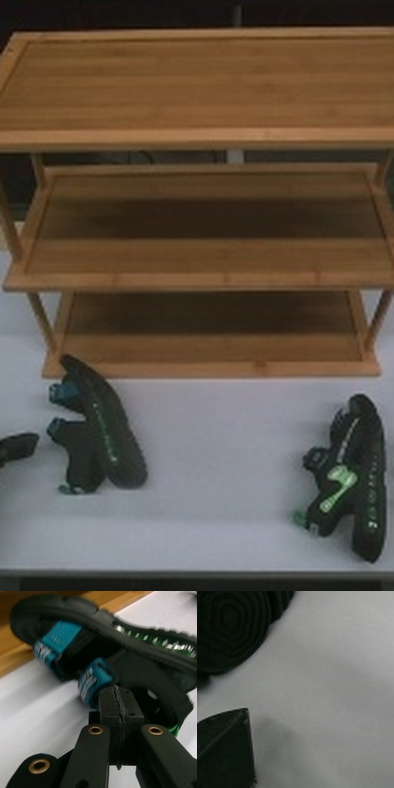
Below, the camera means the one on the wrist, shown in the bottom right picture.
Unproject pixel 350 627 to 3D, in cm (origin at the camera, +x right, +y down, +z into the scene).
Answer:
(2.2, -2.5, 12.3)

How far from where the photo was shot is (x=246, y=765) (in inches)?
3.34

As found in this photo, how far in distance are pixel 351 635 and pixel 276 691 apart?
3.6 centimetres

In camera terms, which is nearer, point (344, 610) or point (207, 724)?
point (207, 724)

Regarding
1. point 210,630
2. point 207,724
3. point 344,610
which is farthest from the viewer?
point 344,610

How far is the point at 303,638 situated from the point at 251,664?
2.2 centimetres

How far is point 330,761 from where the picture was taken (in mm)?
100

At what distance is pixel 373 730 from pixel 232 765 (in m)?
0.047

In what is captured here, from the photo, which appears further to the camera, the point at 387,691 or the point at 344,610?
the point at 344,610

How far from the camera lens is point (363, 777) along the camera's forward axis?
9.5cm

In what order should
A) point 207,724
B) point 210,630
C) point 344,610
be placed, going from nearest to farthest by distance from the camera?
1. point 207,724
2. point 210,630
3. point 344,610

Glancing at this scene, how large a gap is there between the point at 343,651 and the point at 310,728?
0.108 ft

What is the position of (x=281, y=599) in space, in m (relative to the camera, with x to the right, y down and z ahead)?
(-0.004, -0.035, 0.127)

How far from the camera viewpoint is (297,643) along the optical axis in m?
0.125

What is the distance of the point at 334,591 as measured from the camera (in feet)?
0.440

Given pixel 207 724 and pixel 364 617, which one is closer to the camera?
pixel 207 724

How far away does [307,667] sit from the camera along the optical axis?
118 millimetres

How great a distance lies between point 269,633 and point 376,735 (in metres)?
0.060

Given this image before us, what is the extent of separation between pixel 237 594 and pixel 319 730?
0.051 metres

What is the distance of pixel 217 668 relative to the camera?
0.117 metres

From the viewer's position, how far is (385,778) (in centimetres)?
9.3

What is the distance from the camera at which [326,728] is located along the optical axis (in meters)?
0.105

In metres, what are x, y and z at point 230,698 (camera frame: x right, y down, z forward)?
(-0.022, 0.003, 0.119)
